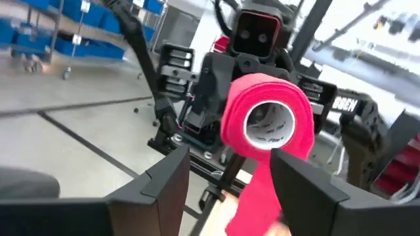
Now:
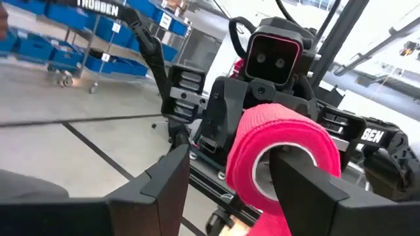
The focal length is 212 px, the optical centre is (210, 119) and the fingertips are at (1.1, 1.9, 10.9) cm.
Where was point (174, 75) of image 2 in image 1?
[165, 54]
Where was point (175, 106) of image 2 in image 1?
[166, 84]
